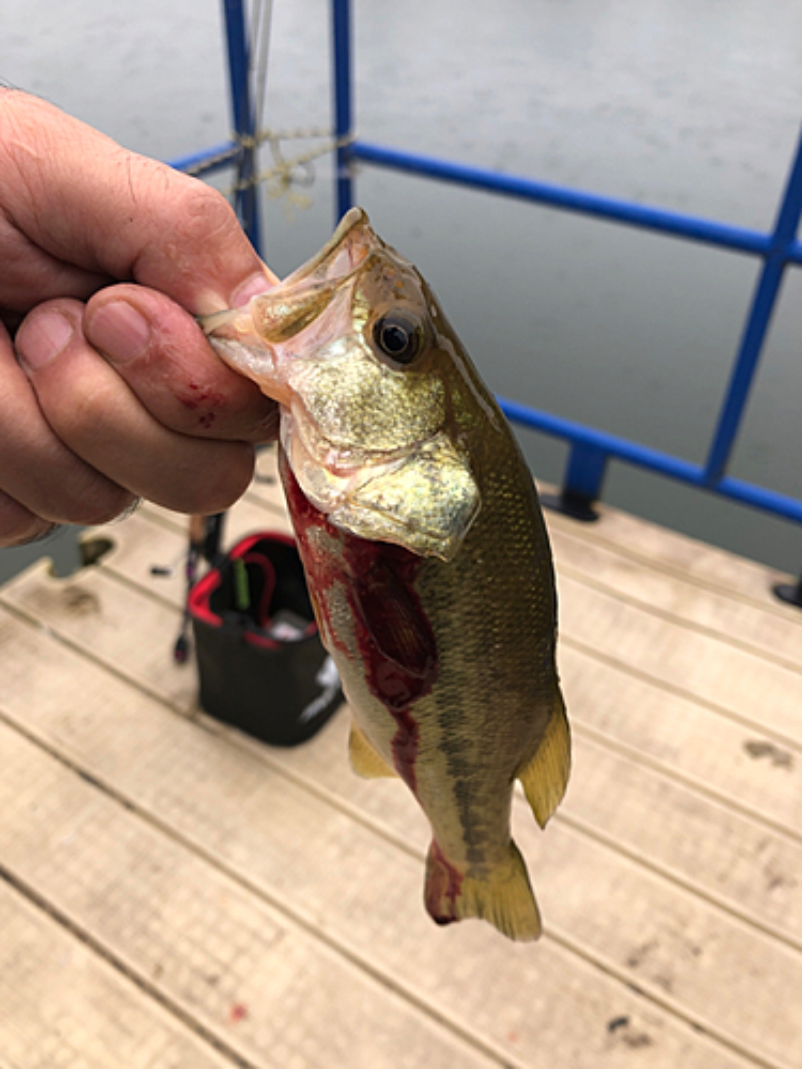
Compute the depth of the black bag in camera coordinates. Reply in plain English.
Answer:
Roughly 103.8 cm from the viewpoint.
